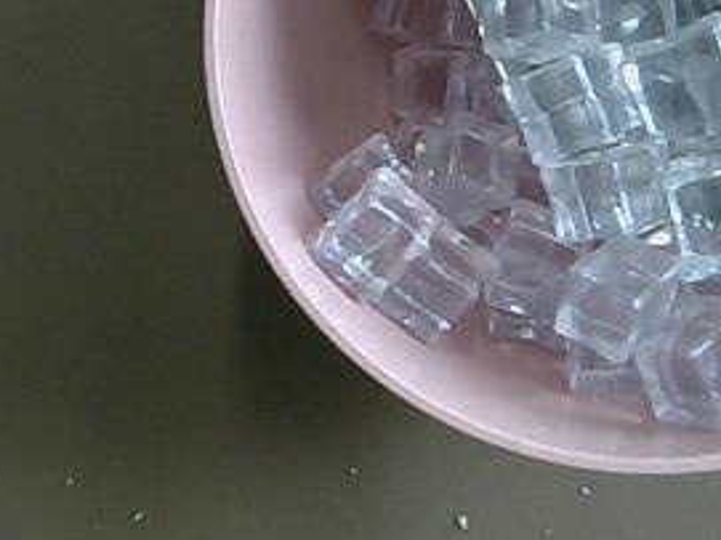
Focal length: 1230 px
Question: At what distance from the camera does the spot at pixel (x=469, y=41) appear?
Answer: 13.3 inches

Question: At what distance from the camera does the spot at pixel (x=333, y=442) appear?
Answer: 14.9 inches

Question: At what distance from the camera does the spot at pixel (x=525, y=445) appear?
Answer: 11.0 inches

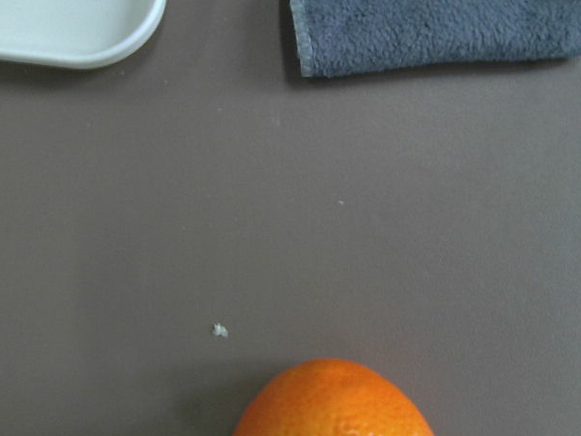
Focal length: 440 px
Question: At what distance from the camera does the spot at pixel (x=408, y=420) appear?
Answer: 5.2 inches

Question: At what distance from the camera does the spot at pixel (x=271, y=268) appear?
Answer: 7.2 inches

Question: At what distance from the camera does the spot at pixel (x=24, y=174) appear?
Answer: 7.5 inches

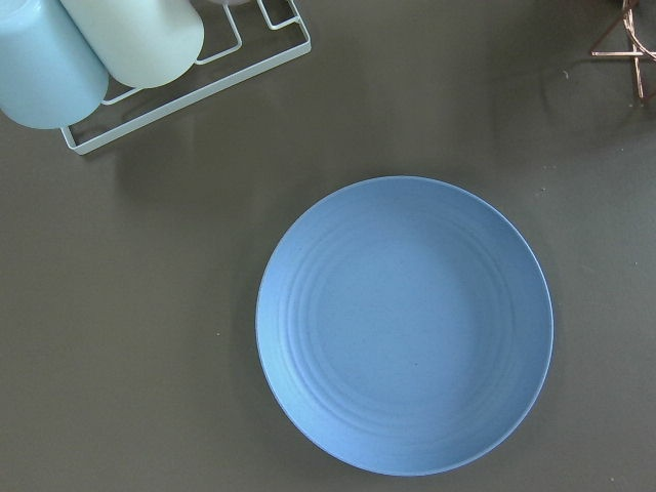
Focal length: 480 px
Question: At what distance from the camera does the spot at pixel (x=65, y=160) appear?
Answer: 16.8 inches

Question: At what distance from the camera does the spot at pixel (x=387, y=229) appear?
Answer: 15.8 inches

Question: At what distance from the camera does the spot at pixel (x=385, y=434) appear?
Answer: 14.6 inches

